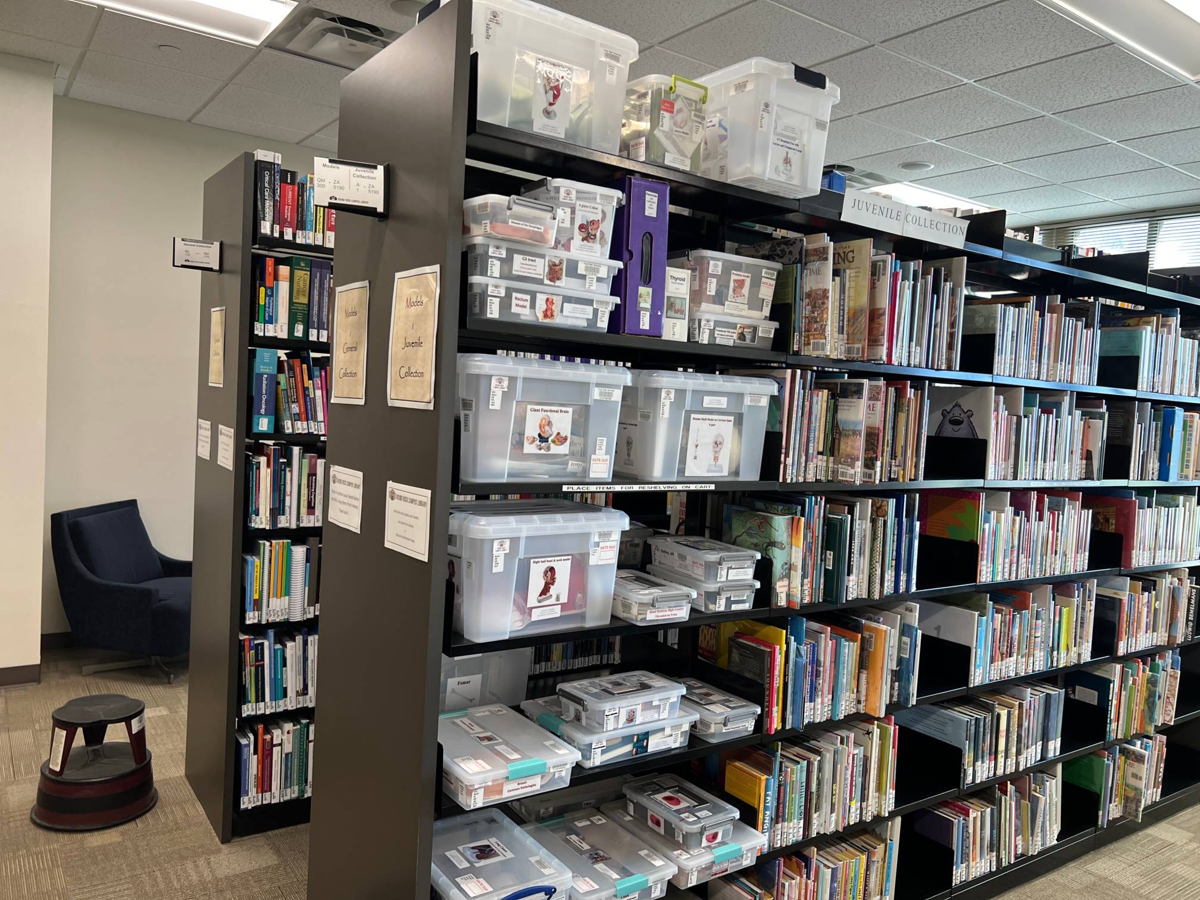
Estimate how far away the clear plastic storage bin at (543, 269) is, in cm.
181.7
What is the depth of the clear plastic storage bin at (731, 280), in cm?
221.7
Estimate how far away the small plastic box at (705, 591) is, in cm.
226.0
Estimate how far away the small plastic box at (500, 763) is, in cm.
189.0
